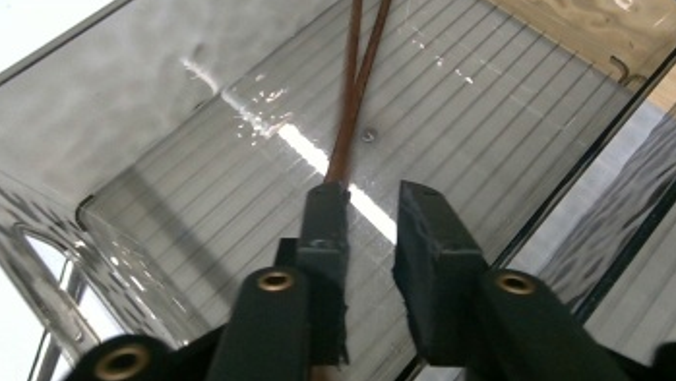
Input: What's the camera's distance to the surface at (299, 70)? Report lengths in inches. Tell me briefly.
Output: The distance from the camera to the surface at (299, 70) is 8.9 inches.
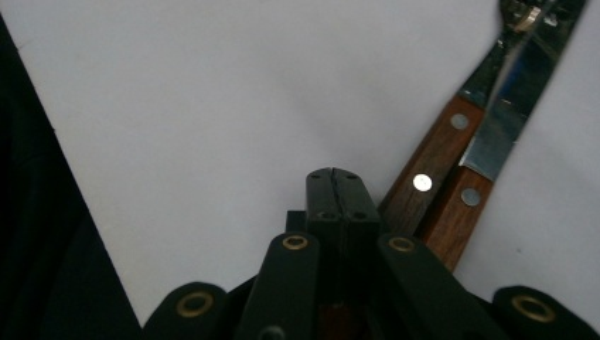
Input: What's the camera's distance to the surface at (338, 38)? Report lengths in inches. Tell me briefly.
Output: The distance from the camera to the surface at (338, 38) is 5.1 inches.
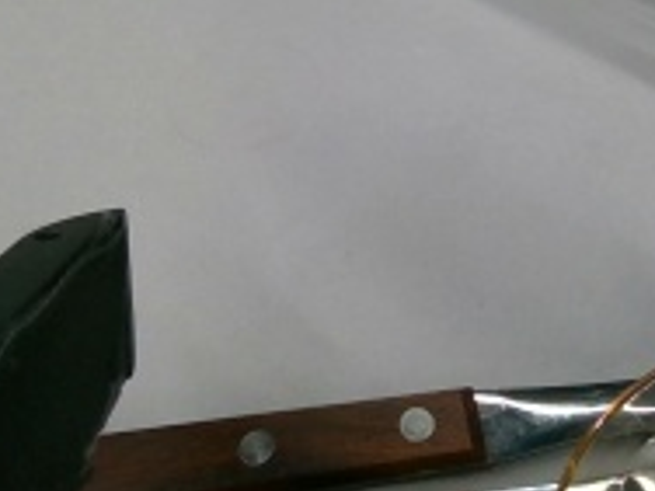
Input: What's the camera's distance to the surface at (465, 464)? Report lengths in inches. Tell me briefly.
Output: The distance from the camera to the surface at (465, 464) is 5.0 inches.
